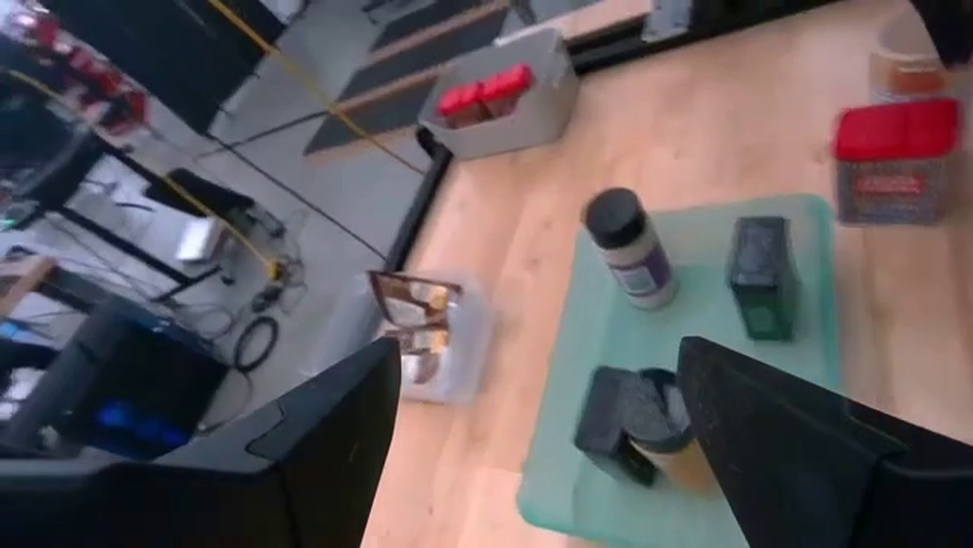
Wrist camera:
**Dragging the dark jar located at x=643, y=430 to the right in the image: away from the centre or toward the centre?**
Away from the centre.

**To push the dark block located at x=760, y=274 toward the gripper, which side of it should your hand go on, right or left, as seen from the camera?**
Right.

**If the photo were flipped upside down, which of the dark block located at x=760, y=274 or the dark jar located at x=643, y=430 would end up nearer the top edge?**
The dark jar.

